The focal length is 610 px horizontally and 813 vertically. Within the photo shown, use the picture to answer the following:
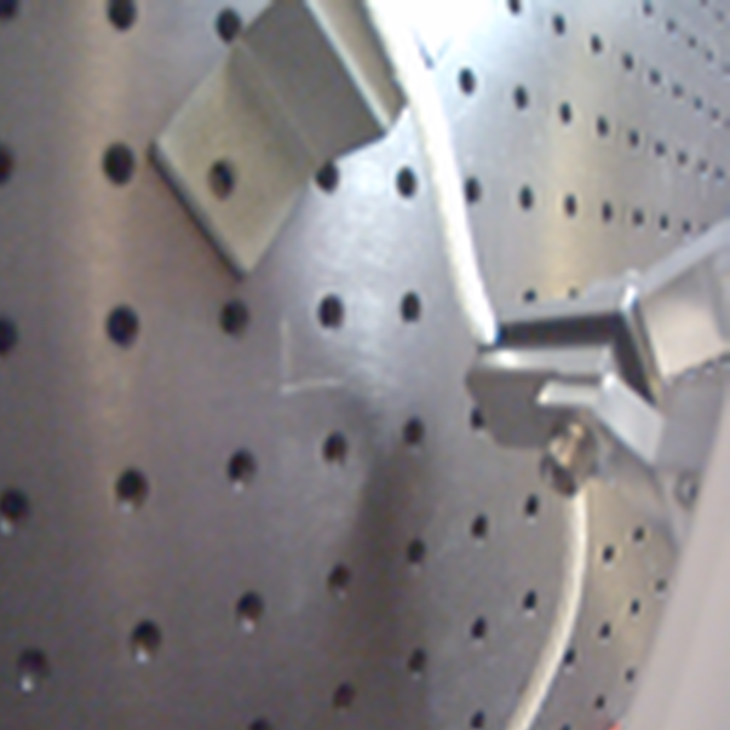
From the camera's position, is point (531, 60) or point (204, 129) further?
point (531, 60)

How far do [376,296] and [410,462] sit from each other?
1.35 inches

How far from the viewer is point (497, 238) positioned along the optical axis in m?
0.176

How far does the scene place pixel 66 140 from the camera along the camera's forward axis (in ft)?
0.345

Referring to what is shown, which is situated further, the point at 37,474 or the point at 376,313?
the point at 376,313

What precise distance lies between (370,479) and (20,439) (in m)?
0.084

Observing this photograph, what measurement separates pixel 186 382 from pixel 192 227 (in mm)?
24

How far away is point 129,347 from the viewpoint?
0.377ft

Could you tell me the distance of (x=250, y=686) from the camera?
0.132m

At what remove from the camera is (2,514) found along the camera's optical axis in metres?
0.108

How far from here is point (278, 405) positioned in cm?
13.5

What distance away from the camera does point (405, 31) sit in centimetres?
10.9

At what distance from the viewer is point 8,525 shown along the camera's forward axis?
0.102m

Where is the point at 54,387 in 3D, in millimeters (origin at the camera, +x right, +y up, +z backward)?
(-60, -3, -106)

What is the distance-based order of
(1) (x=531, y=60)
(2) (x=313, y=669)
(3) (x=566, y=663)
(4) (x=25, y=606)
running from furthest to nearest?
(3) (x=566, y=663), (1) (x=531, y=60), (2) (x=313, y=669), (4) (x=25, y=606)

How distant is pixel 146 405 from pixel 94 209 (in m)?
0.031

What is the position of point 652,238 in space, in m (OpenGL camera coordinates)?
(0.121, 0.040, -0.234)

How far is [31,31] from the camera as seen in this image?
0.327 ft

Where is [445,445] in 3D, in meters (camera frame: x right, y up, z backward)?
(0.022, -0.017, -0.165)

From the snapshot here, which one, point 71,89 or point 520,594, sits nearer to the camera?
point 71,89

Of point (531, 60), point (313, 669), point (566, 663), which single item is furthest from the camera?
point (566, 663)

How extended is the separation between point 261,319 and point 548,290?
0.102 metres

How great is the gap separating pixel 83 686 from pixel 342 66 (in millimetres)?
107
